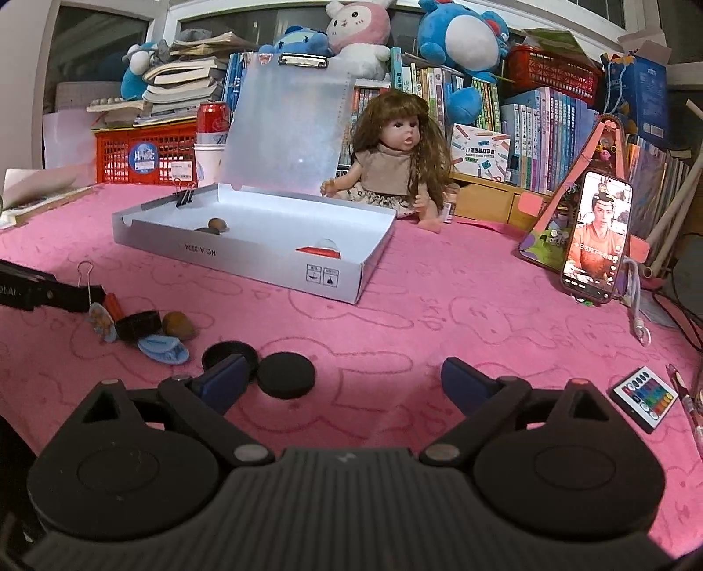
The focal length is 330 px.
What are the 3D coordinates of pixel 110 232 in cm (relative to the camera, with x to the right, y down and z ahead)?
(-31.8, -6.4, 35.1)

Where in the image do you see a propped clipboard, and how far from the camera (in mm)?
(285,127), 571 mm

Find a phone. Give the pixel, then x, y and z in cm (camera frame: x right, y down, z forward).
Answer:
(597,237), at (31.5, -5.4, 32.3)

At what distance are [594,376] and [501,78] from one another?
665mm

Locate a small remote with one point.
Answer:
[643,397]

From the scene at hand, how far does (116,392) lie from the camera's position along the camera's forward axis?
7.0 centimetres

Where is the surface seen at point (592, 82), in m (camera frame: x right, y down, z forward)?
(0.544, -0.438, 0.471)

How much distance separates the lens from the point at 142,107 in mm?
543

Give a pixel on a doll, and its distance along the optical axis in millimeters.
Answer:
(395, 162), 523 millimeters

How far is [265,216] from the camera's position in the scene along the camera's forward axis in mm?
456

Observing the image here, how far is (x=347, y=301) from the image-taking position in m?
0.264

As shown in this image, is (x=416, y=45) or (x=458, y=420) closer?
(x=458, y=420)

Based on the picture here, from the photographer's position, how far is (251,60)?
0.543 m

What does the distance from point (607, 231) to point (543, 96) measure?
368 mm

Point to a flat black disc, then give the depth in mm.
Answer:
[285, 374], 176 mm

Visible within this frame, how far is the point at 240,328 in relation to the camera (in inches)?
8.57

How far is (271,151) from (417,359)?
1.647ft

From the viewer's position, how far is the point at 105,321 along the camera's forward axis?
0.577 ft

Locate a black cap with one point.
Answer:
(228, 351)

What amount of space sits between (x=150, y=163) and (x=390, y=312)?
696mm

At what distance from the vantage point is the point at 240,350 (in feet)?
0.613

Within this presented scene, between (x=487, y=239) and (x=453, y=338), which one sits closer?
(x=453, y=338)

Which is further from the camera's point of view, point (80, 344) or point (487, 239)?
point (487, 239)
